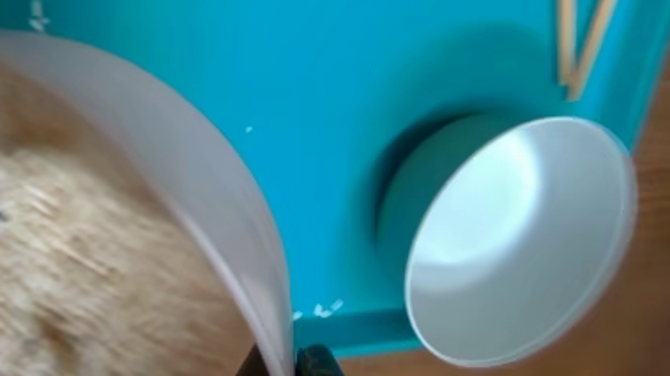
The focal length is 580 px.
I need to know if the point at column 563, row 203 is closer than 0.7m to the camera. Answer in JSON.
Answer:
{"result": true}
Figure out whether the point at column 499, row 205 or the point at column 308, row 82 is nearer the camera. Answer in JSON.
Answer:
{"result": "point at column 308, row 82"}
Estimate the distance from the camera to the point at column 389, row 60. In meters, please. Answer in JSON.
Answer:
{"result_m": 0.243}
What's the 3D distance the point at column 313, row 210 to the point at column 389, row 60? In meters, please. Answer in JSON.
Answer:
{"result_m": 0.073}
